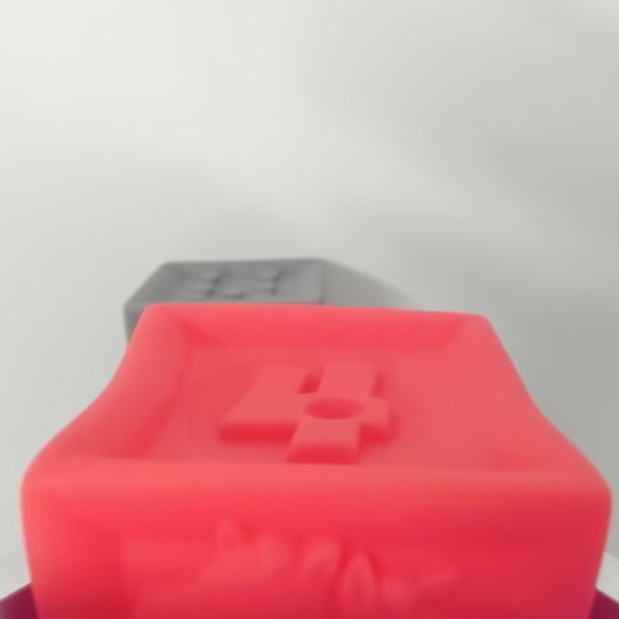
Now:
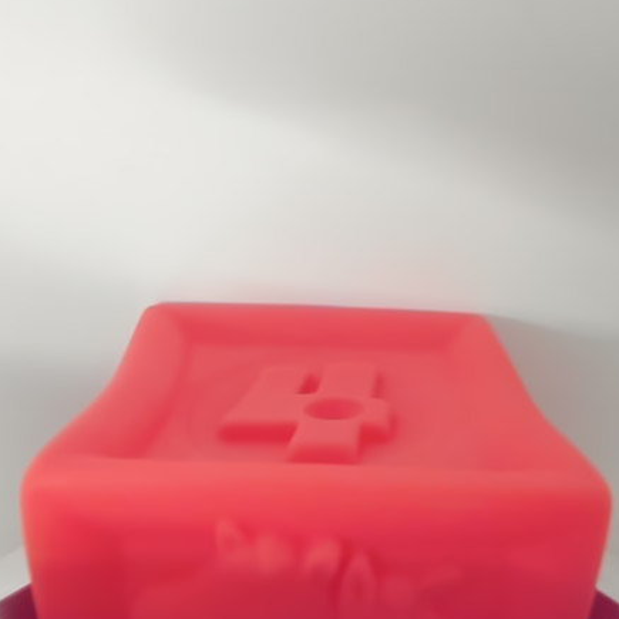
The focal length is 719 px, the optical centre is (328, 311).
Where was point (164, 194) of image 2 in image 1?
out of view
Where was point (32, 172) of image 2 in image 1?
out of view
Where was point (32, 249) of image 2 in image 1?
out of view
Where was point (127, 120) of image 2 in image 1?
out of view
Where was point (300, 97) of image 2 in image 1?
out of view
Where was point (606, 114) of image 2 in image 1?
out of view
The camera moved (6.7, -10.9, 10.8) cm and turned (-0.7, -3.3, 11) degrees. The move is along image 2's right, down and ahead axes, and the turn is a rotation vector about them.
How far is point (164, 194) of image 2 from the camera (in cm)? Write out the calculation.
Match in image 1: out of view, so can't triangulate
Depth by eye: about 10.8 cm
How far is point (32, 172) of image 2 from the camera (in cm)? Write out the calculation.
Match in image 1: out of view, so can't triangulate
Depth by eye: about 10.7 cm
